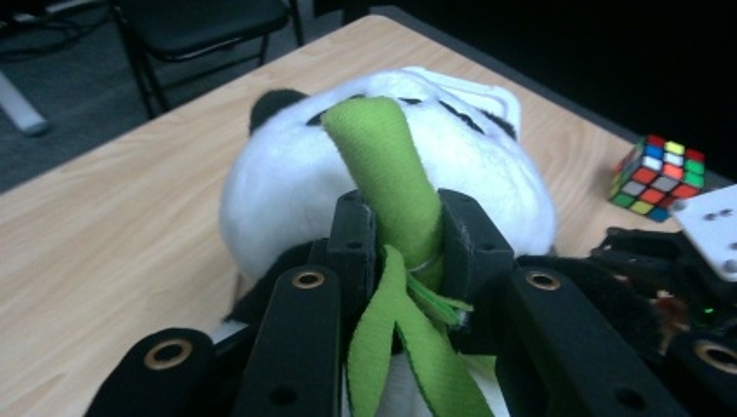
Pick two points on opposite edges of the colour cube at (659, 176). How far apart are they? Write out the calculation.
True size ≈ 7.5 cm
Edges: (644, 214), (673, 143)
Size in pixels = √((673 - 644)² + (214 - 143)²) = 77 px
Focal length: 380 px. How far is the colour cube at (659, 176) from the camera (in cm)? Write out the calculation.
Distance = focal length × true size / size in pixels = 380 × 7.5 / 77 = 37.0 cm
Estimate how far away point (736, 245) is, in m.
0.201
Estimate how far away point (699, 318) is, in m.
0.227
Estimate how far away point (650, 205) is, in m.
0.377
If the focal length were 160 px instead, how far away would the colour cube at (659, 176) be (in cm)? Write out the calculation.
Distance = focal length × true size / size in pixels = 160 × 7.5 / 77 = 15.6 cm
